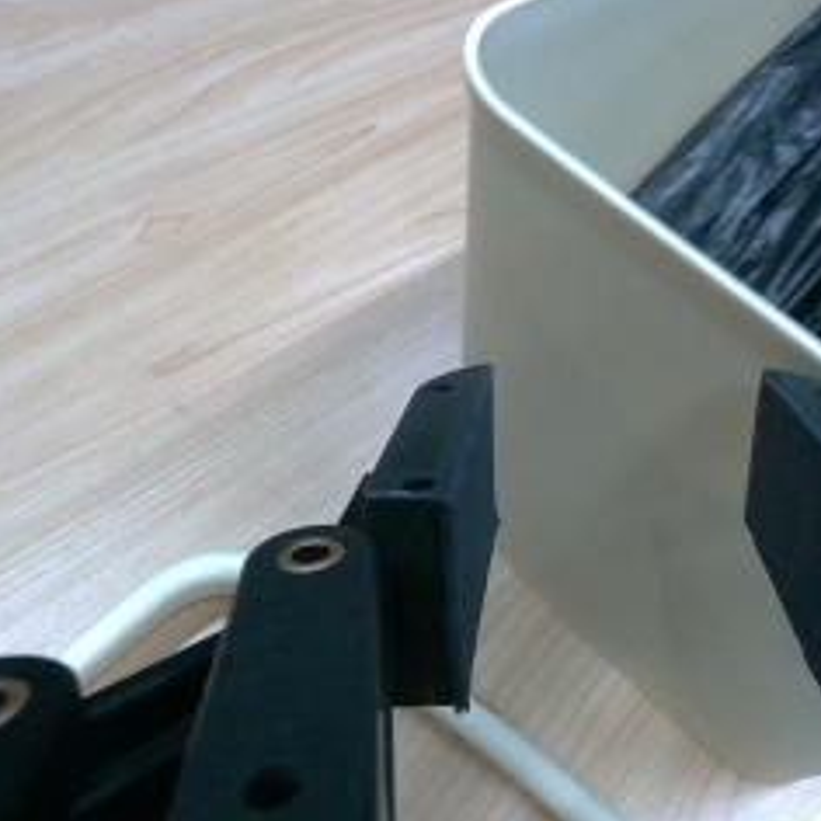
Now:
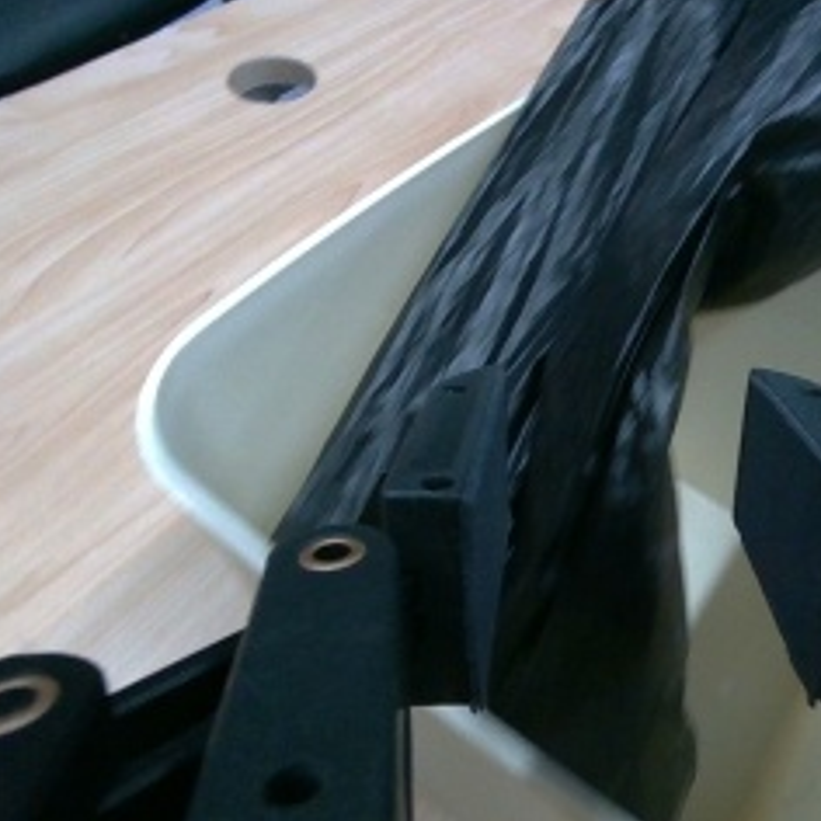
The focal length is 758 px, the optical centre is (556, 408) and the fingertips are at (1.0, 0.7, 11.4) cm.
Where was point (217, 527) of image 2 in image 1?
[562, 159]
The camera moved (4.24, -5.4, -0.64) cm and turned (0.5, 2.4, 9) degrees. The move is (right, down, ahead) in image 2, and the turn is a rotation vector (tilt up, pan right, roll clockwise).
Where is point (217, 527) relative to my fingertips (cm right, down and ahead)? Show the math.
Same point in image 1: (562, 159)
Lens distortion: small
With the camera's turn undone = (562, 159) rotated by (-0.5, -2.4, -9) degrees = (492, 170)
Parallax in y = 170 − 527 = -357 px
Pixels from centre = 170 − 408 = -238 px
Depth = (focal length × move down − pixels from centre × move ahead) / parallax = (758 × (-5.4) − (-238) × (-0.64)) / (-357) = (-4093.2 − 152.32) / (-357) = -4245.52 / (-357) = 11.9 cm
Right of the camera = (x − centre x) × depth / focal length = (217 − 556) × 11.9 / 758 = -5.3 cm
Down from the camera = (y − centre y) × depth / focal length = (527 − 408) × 11.9 / 758 = 1.9 cm
From the fingertips = (right, down, depth) − fingertips = (-5.3, 1.9, 11.9) − (1.0, 0.7, 11.4) = (-6.3, 1.2, 0.5) cm
Between the fingers? no
